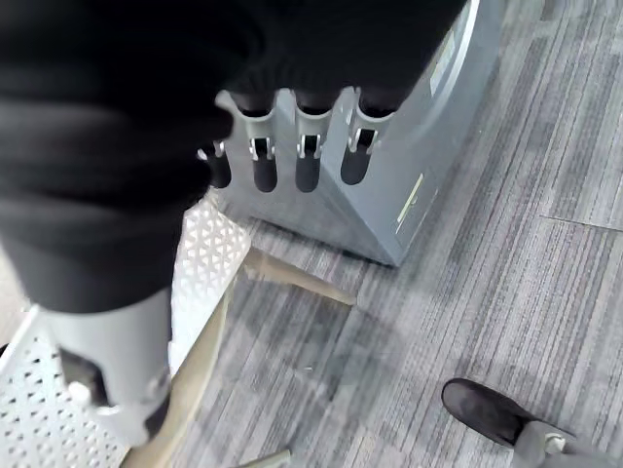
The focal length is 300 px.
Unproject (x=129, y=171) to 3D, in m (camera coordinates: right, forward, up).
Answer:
(-0.020, 0.035, 0.009)

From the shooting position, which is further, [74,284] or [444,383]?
[444,383]

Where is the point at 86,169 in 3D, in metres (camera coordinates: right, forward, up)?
(-0.028, 0.039, 0.010)

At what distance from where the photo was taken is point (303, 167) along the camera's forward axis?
0.471ft

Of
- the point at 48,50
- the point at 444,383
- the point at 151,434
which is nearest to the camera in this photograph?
the point at 48,50

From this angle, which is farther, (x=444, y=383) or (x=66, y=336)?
(x=444, y=383)

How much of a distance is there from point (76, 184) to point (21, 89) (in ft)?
0.049

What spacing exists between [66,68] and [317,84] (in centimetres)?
4.3

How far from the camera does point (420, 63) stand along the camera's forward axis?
0.056 m

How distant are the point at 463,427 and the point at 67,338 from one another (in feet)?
1.645

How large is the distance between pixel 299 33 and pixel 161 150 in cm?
2.2

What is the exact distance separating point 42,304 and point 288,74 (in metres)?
0.046

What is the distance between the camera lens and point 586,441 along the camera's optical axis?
350 mm

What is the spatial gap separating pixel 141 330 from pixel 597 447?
0.511 metres

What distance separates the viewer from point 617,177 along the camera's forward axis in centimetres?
40.0

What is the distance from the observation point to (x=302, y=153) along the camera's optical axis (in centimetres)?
14.4

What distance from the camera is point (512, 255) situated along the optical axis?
1.417 ft

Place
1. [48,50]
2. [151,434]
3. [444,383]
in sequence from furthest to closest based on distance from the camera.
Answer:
[444,383] > [151,434] > [48,50]

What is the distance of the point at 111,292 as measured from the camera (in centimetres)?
4.0

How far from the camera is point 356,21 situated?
3.6 cm

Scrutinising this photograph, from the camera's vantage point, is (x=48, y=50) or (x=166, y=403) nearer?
(x=48, y=50)

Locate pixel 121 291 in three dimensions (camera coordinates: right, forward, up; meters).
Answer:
(-0.025, 0.041, -0.005)

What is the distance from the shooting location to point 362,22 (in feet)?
0.120
